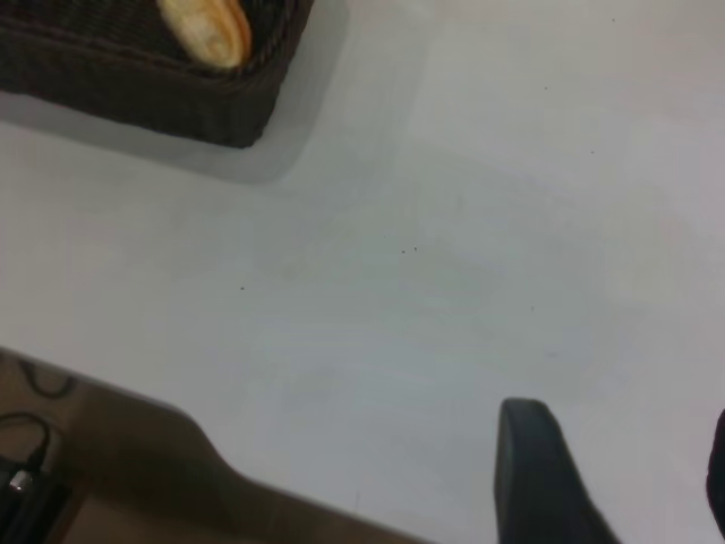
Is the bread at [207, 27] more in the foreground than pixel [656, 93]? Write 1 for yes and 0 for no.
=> 1
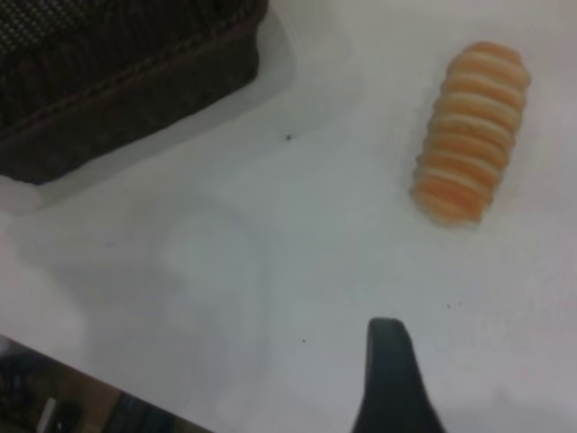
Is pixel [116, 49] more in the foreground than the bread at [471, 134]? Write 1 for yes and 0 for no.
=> 0
